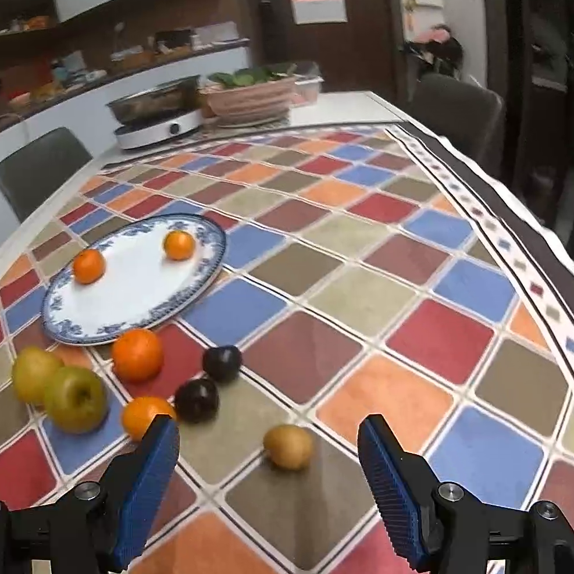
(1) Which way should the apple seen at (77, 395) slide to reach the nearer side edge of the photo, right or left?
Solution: Left.
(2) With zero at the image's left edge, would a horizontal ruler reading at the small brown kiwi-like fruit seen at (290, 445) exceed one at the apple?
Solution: Yes.
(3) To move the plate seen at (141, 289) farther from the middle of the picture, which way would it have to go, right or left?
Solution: Left.
